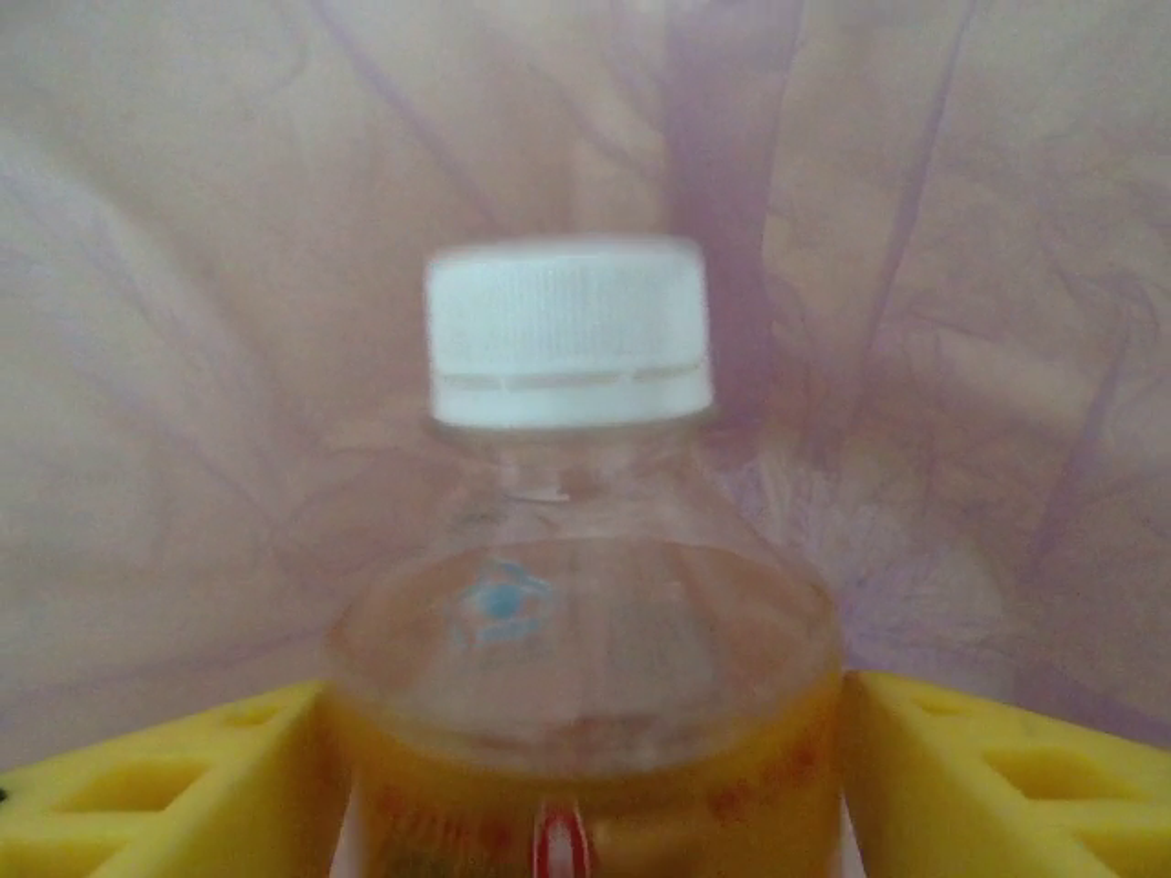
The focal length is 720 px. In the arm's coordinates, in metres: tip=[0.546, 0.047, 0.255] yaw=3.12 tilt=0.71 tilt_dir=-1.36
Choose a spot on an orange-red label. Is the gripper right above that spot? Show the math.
Orange-red label: pixel (568, 835)
Going straight down, the gripper lands at: (596, 710)
Error right in the image ~ 0.002 m
Error up in the image ~ -0.009 m
Image right, in the arm's axes = (cos(yaw), sin(yaw)) = (cos(3.12), sin(3.12)) = (-1.000, 0.022)
Image up, in the arm's axes = (-sin(yaw), cos(yaw)) = (-0.022, -1.000)
Move = error right * image right + error up * image up = 0.002 * (-1.000, 0.022) + (-0.009) * (-0.022, -1.000) = (-0.002, 0.009) m
New position = tip + move = (0.546, 0.047) + (-0.002, 0.009) = (0.544, 0.056) m
Length of the move = sqrt((-0.002)**2 + 0.009**2) = 0.009 m
Lined up (within 0.02 m)? 0.009 < 0.02, so yes
